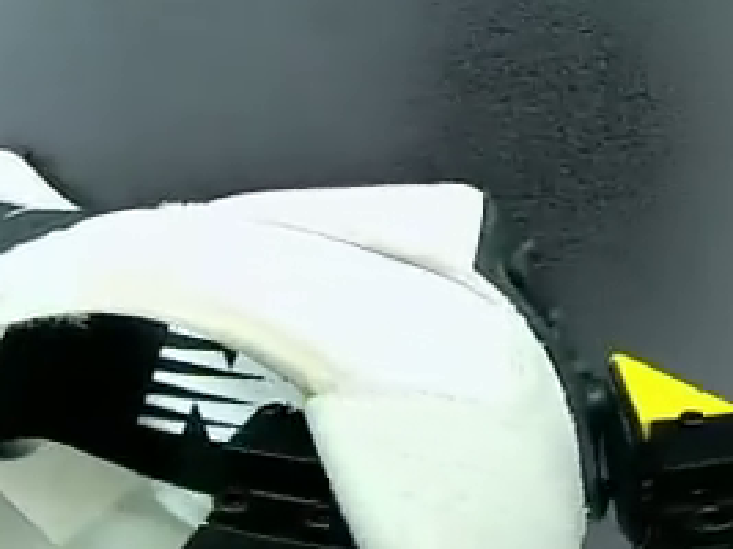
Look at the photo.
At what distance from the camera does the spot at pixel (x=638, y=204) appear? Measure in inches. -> From the lens, the spot at pixel (x=638, y=204) is about 5.8 in away.
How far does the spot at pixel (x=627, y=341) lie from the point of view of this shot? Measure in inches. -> The spot at pixel (x=627, y=341) is at a depth of 6.1 in.
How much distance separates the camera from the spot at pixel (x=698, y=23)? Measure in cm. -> Seen from the camera, the spot at pixel (x=698, y=23) lies at a depth of 13.4 cm.
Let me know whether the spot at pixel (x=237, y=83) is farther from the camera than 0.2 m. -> no
